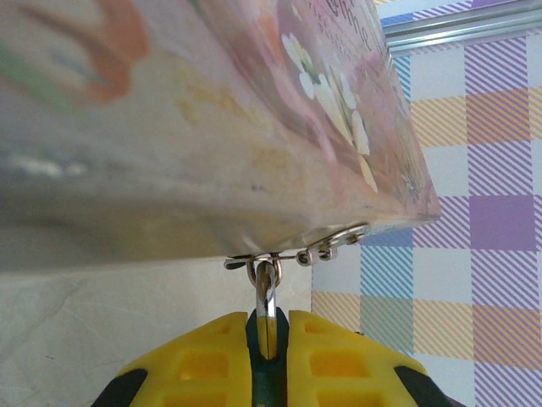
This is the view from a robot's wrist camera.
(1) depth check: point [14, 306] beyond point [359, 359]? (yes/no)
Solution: yes
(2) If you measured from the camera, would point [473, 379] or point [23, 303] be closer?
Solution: point [23, 303]
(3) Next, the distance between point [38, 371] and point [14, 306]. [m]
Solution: 0.033m
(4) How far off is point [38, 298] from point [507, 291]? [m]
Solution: 0.616m
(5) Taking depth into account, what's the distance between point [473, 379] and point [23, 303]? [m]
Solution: 0.622m
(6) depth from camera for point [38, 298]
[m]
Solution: 0.145m
